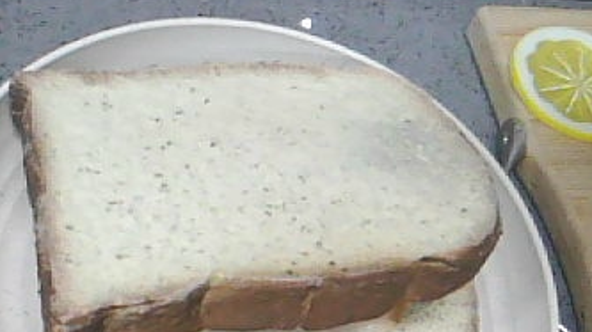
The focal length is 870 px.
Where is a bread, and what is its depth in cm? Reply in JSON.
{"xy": [216, 194], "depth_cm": 24.8}
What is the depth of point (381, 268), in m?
0.240
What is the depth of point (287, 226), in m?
0.243
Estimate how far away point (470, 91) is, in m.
0.366
